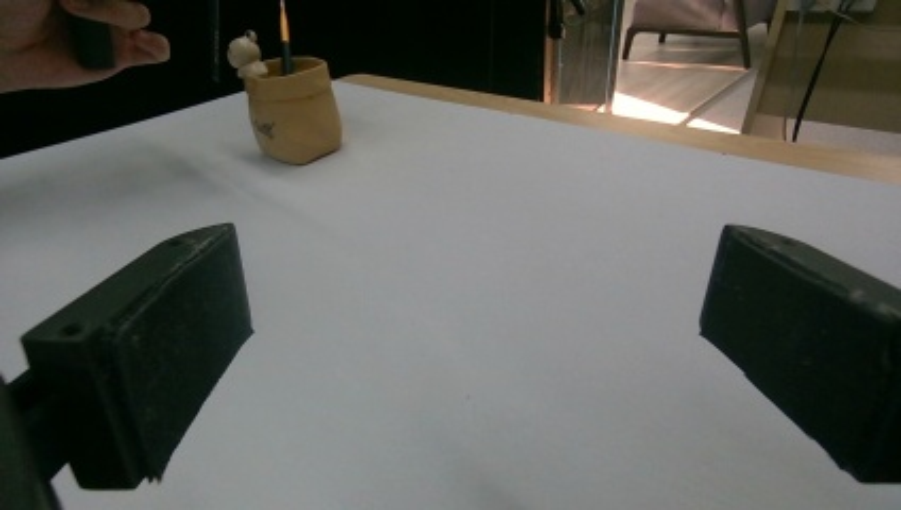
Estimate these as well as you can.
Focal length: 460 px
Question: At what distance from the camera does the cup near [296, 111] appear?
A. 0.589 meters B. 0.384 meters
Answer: B

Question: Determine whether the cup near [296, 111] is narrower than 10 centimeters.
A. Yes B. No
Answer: A

